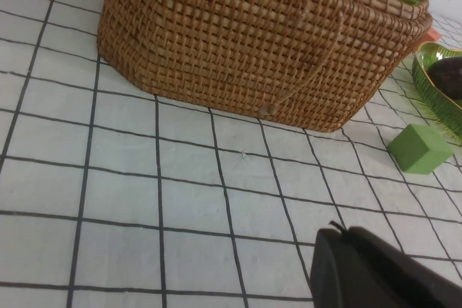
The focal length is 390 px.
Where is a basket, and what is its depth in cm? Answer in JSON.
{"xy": [257, 64], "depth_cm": 29.5}
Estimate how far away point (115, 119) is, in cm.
28.7
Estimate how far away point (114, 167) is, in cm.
25.4
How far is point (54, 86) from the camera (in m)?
0.288
